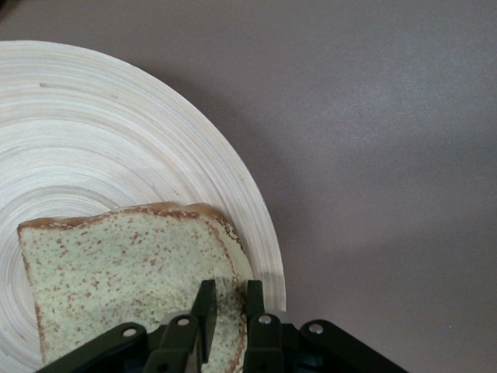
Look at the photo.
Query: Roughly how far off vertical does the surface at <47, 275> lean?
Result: Roughly 87°
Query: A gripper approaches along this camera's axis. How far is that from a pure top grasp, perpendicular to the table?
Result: Roughly 5°
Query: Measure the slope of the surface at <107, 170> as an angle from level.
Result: Roughly 13°
